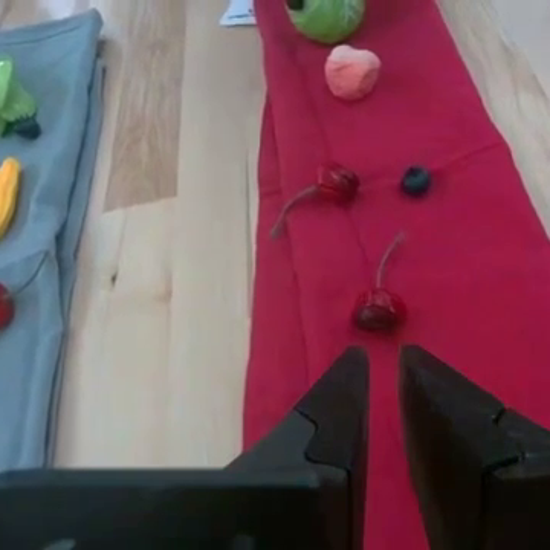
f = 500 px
Given the gripper's current pointing direction, how far ahead of the fingertips is the dark berry near 414,181, in m? A rough figure will do.
0.15
Which direction, left or right, aligns the end effector with the dark berry near 414,181?
right
